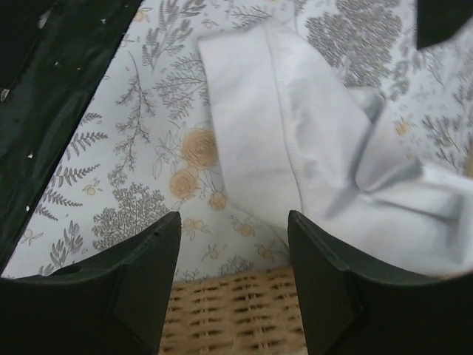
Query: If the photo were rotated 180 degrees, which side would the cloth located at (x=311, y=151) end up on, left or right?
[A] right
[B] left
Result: B
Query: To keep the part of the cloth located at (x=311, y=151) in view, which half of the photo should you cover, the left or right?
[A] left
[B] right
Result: A
